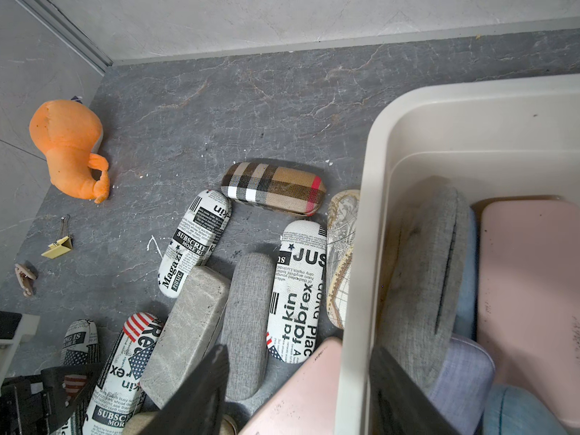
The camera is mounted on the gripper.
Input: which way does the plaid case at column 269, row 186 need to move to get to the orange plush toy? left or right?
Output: left
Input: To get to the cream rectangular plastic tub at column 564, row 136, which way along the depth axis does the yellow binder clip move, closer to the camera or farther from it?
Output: closer
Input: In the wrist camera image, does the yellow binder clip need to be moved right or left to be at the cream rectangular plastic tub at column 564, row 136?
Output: right
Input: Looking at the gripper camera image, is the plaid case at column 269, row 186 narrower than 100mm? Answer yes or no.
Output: Yes
